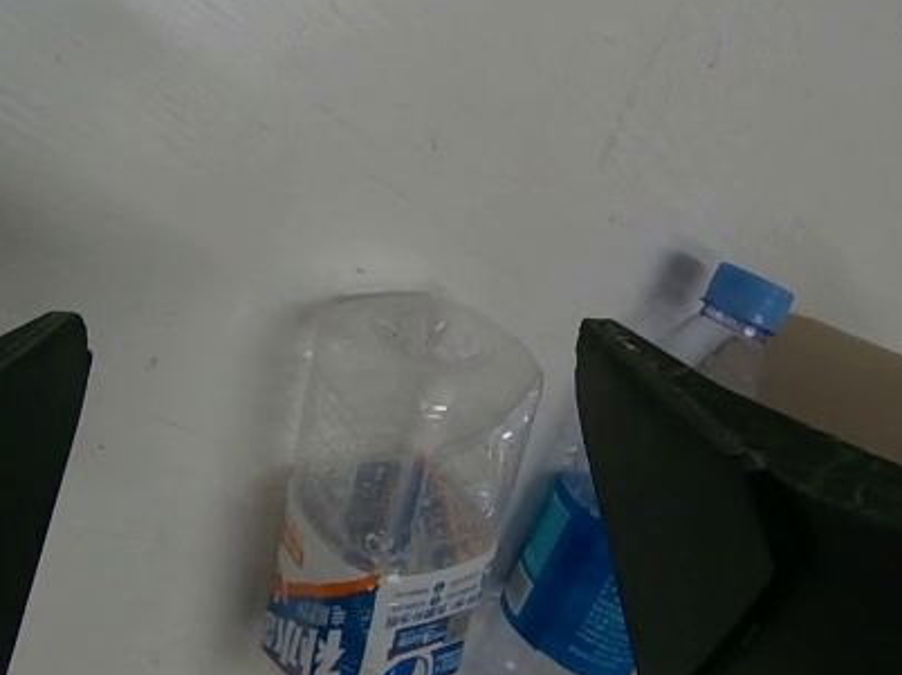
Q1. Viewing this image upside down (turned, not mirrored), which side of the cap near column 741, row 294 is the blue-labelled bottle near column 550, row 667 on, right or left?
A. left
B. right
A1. B. right

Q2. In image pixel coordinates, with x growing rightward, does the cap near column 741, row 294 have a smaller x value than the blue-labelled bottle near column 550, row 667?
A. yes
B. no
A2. B. no

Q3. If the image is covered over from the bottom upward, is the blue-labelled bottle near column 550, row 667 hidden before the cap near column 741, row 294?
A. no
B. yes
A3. B. yes

